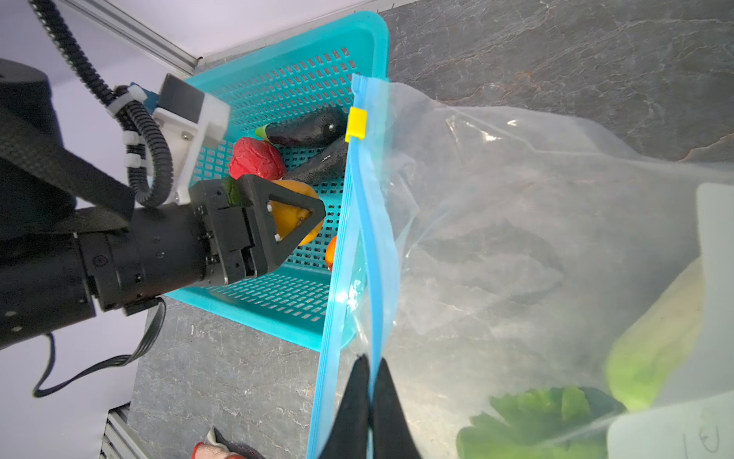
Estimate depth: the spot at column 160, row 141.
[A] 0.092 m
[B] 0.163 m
[B]
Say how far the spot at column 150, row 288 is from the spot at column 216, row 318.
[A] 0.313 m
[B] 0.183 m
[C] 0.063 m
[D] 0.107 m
[A]
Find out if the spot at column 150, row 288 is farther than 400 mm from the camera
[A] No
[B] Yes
[A]
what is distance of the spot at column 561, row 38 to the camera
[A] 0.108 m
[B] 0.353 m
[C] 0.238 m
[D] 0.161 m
[C]
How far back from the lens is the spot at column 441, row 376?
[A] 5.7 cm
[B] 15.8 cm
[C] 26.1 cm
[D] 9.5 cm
[C]
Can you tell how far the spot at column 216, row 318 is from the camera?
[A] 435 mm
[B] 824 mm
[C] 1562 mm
[A]
